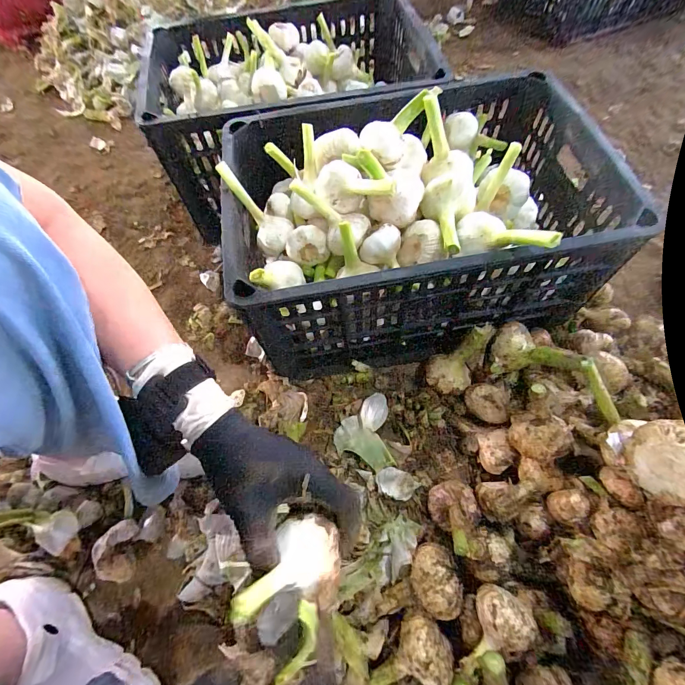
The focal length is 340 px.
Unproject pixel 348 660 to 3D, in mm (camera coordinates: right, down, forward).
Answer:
(6, 325, 353)

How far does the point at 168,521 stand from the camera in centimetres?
44.3

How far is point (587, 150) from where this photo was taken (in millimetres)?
424

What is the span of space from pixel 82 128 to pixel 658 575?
133.9 cm

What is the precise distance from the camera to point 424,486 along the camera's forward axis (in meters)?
0.45

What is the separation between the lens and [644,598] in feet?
0.99

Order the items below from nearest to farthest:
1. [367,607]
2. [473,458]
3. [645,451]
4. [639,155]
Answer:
1. [645,451]
2. [367,607]
3. [473,458]
4. [639,155]

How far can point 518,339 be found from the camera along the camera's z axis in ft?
1.46

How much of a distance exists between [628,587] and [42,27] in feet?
5.32

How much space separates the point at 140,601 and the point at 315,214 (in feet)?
1.69

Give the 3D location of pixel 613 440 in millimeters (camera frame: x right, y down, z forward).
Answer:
(253, 91, 321)

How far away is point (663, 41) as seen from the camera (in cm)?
86.2

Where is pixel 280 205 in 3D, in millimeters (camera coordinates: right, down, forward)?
(-83, -183, 462)

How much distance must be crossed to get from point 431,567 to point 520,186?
0.44m

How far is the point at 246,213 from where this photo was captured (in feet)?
1.38

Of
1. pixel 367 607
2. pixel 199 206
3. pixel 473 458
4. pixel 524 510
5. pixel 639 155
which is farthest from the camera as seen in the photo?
pixel 639 155

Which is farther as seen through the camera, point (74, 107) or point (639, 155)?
point (74, 107)

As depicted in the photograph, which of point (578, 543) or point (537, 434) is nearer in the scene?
point (578, 543)

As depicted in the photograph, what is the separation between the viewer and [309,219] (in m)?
0.44

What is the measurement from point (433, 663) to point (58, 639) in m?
0.38

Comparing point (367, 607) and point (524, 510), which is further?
point (524, 510)

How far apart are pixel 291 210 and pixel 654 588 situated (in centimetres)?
51.5

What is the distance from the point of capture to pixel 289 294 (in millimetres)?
327
